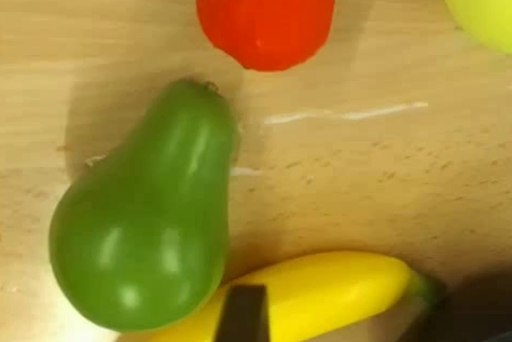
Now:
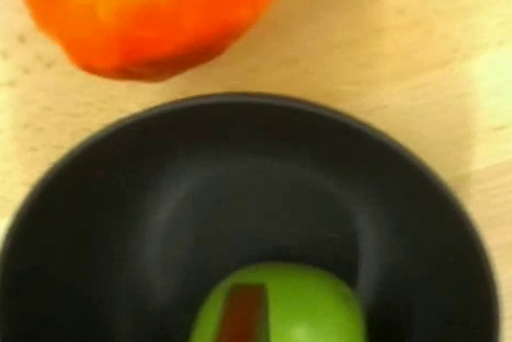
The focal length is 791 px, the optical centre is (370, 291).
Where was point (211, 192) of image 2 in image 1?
out of view
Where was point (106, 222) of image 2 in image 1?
out of view
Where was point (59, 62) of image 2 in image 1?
out of view
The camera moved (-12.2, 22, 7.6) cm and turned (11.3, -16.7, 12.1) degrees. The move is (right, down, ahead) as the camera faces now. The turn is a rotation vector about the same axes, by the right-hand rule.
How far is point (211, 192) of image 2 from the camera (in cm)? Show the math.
In image 1: out of view, so can't triangulate
Depth: about 30.4 cm
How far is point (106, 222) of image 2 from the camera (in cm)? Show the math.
In image 1: out of view, so can't triangulate
Depth: about 28.7 cm
